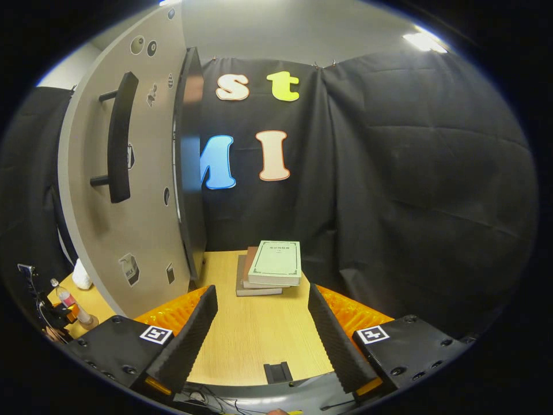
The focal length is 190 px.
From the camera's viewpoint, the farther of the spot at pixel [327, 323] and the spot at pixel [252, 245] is the spot at pixel [252, 245].
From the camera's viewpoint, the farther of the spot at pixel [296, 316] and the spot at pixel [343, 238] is the spot at pixel [343, 238].
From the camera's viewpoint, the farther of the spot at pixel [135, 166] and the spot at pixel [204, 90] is the spot at pixel [204, 90].
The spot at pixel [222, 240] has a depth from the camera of 81.6 cm.
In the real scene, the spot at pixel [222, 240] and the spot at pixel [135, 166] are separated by 67.3 cm, point to point.
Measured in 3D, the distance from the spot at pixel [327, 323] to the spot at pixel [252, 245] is 79.0 cm.
